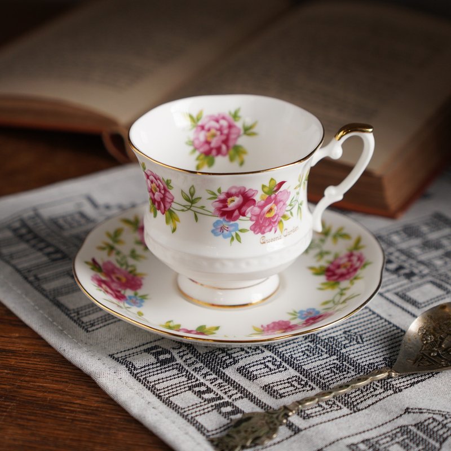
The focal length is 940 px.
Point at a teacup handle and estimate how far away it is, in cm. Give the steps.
Position in the image: (335, 155)
Edge pixels: (314, 229), (361, 123)
Size in pixels = √((361 - 314)² + (229 - 123)²) = 116 px
True size ≈ 5.0 cm
Depth = focal length · true size / size in pixels = 940 · 5.0 / 116 = 40.5 cm
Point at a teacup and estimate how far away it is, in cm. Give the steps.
Position in the image: (234, 191)
Edge pixels: (183, 294), (279, 100)
Size in pixels = √((279 - 183)² + (294 - 100)²) = 216 px
True size ≈ 9.4 cm
Depth = focal length · true size / size in pixels = 940 · 9.4 / 216 = 40.9 cm
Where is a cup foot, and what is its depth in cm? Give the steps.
Position in the image: (229, 292)
Edge pixels: (180, 292), (275, 292)
Size in pixels = 275 - 180 = 95 px
True size ≈ 4.2 cm
Depth = focal length · true size / size in pixels = 940 · 4.2 / 95 = 41.6 cm
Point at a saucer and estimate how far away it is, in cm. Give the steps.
Position in the image: (267, 322)
Edge pixels: (75, 279), (377, 286)
Size in pixels = √((377 - 75)² + (286 - 279)²) = 302 px
True size ≈ 13.7 cm
Depth = focal length · true size / size in pixels = 940 · 13.7 / 302 = 42.6 cm
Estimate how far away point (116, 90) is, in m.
0.571
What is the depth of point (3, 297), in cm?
43.0
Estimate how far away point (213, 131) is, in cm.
44.3
